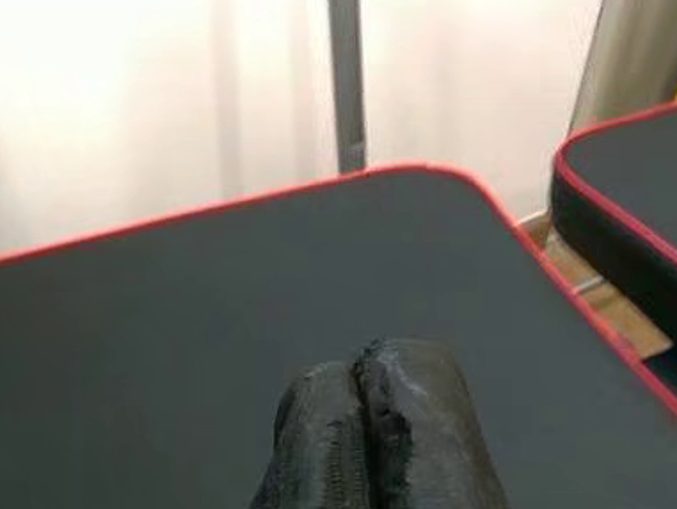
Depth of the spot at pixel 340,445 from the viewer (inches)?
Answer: 2.9
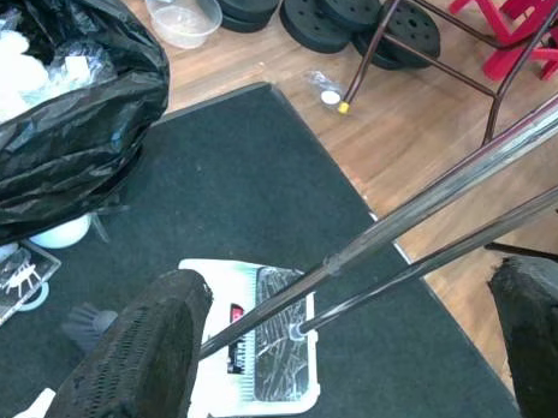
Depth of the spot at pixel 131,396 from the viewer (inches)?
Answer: 2.8
